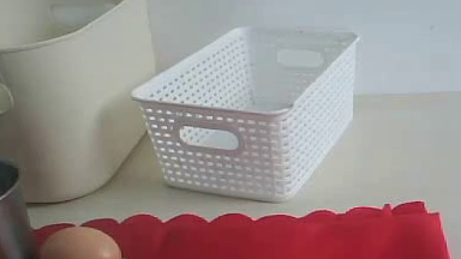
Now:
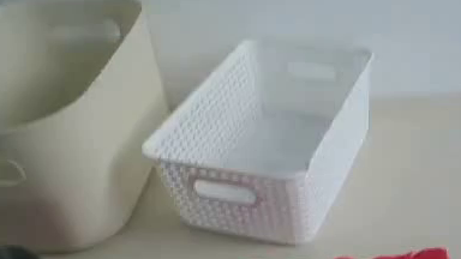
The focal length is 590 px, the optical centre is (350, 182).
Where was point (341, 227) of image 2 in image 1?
[322, 188]
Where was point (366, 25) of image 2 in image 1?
[355, 21]
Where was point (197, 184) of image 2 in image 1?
[182, 131]
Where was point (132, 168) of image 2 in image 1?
[120, 124]
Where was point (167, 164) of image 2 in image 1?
[154, 107]
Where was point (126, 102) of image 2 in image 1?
[119, 62]
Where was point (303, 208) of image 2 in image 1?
[285, 153]
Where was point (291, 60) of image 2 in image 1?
[281, 48]
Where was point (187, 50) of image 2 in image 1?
[182, 40]
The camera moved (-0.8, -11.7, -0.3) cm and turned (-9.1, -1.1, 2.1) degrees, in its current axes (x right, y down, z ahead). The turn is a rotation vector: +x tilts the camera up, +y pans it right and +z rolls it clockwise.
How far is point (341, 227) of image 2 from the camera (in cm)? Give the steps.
Match in image 1: (322, 188)
Lens distortion: small
With the camera's turn undone = (322, 188) rotated by (9.1, 1.1, -2.1) degrees = (332, 95)
Parallax in y = 95 − 227 = -132 px
Pixels from centre = 95 − 182 = -87 px
Depth = (focal length × move down − pixels from centre × move ahead) / parallax = (590 × (-11.7) − (-87) × (-0.3)) / (-132) = (-6903 − 26.1) / (-132) = -6929.1 / (-132) = 52.5 cm
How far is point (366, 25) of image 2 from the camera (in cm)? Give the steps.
Match in image 1: (355, 21)
Lens distortion: small
With the camera's turn undone = (355, 21) rotated by (9.1, 1.1, -2.1) degrees = (359, -86)
Parallax in y = -86 − 25 = -111 px
Pixels from centre = -86 − 182 = -268 px
Depth = (focal length × move down − pixels from centre × move ahead) / parallax = (590 × (-11.7) − (-268) × (-0.3)) / (-111) = (-6903 − 80.4) / (-111) = -6983.4 / (-111) = 62.9 cm
